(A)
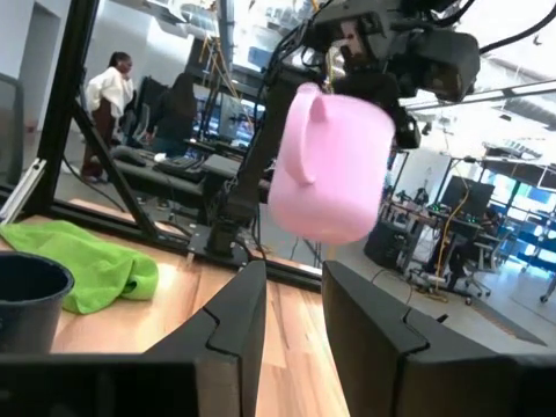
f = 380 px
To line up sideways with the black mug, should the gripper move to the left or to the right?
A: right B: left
B
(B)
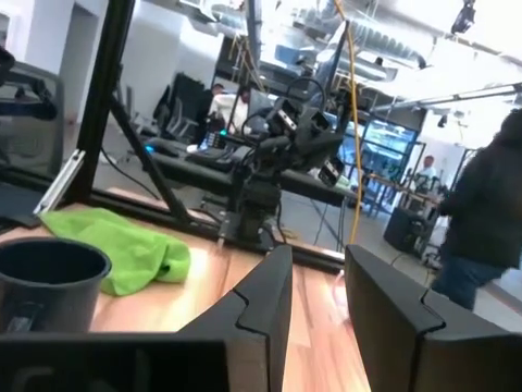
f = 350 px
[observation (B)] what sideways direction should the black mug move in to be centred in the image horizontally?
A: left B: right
B
